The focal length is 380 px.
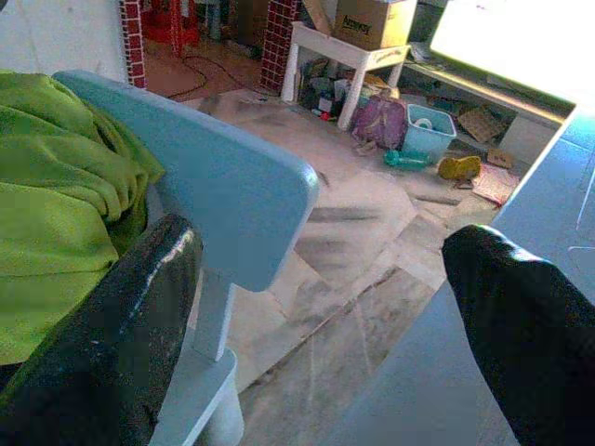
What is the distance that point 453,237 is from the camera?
101 mm

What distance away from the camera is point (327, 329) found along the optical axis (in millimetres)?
1009

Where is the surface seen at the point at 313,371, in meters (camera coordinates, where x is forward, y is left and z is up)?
(0.917, -0.039, -0.367)

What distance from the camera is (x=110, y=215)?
0.321 meters

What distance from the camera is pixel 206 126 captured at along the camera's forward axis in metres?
0.398

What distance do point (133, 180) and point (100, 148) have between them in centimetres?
4.0

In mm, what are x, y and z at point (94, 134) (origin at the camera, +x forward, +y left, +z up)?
(380, 205, 87)

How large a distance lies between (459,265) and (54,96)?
0.397m

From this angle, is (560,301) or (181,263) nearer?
(560,301)

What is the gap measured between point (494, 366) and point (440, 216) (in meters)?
1.517

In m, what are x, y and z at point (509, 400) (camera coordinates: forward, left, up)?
(0.075, -0.042, -0.036)

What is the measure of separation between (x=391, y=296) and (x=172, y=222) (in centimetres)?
111.3

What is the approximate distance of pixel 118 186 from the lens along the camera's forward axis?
13.37 inches

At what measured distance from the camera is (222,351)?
57.9 cm

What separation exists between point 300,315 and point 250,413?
0.283 metres

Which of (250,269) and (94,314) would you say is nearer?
(94,314)

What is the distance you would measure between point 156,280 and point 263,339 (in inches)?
36.61

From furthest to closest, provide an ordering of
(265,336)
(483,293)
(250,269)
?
(265,336), (250,269), (483,293)

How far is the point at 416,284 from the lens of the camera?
3.903 ft

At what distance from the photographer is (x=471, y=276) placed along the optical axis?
0.291ft

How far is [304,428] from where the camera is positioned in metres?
0.818

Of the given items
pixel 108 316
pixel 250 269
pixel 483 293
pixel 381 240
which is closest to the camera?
pixel 108 316

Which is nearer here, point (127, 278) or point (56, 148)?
point (127, 278)
